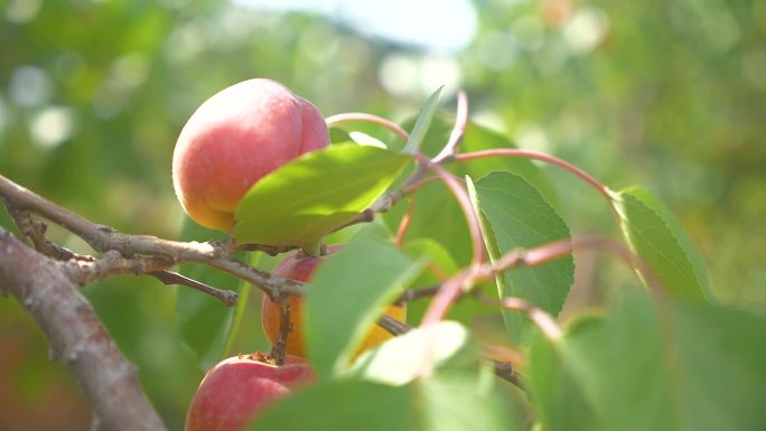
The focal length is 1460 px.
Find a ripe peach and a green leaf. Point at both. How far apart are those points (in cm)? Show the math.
Ripe peach: pixel (240, 146), depth ≈ 42.4 cm
Green leaf: pixel (315, 194), depth ≈ 40.0 cm
Gap across the image ≈ 2.7 cm
Depth gap = 42.4 - 40.0 = 2.4 cm
Straight-line distance = sqrt(gap across the image^2 + depth gap^2) = sqrt(2.7^2 + 2.4^2) = 3.6 cm
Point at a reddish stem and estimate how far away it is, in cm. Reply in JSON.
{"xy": [540, 158], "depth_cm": 45.1}
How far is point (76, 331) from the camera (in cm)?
35.5
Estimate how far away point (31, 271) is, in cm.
36.8
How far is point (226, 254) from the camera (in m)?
0.41
